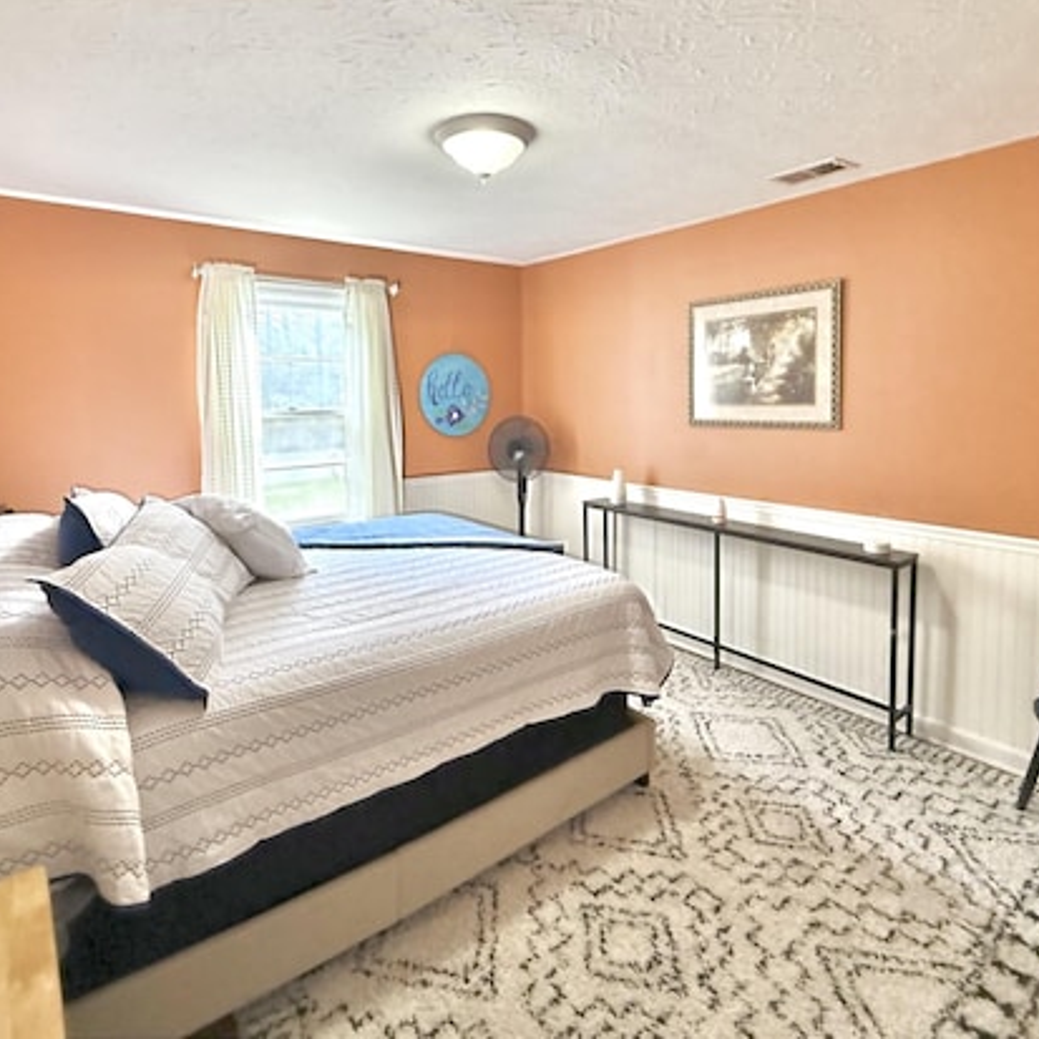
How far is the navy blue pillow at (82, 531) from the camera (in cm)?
191.8
